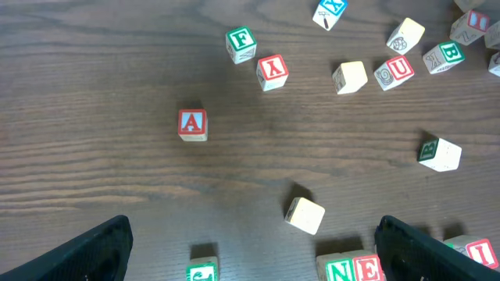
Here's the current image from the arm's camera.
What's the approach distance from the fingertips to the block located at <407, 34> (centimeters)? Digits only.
30
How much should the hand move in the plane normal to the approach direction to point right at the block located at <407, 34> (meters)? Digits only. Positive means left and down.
[-0.21, -0.05]
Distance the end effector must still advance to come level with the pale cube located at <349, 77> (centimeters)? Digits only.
25
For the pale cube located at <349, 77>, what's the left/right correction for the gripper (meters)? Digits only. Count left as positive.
-0.12
